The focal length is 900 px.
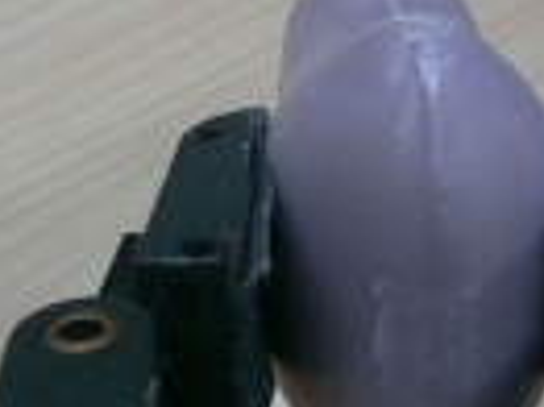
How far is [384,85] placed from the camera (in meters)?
0.082

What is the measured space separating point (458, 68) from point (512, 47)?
27.7cm

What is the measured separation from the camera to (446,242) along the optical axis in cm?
7.9

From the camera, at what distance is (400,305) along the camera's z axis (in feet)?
0.265

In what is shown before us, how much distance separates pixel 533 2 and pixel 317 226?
0.309 meters

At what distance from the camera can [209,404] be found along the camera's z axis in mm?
78

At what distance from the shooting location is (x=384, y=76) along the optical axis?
8.3 centimetres

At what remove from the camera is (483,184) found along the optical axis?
80 mm

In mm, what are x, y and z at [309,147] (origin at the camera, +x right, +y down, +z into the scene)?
(4, -6, 87)

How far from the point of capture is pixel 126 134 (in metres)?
0.299

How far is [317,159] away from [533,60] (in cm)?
28.0

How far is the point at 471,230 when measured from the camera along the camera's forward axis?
80 mm

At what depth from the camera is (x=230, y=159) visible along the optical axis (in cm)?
9.3

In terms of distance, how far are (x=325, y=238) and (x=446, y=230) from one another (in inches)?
0.46

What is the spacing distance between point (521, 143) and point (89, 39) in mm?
259

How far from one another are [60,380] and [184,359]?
1.3cm

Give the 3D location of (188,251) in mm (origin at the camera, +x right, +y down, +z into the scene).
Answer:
(-7, 4, 78)

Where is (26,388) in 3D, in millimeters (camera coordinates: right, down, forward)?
(-17, 13, 66)
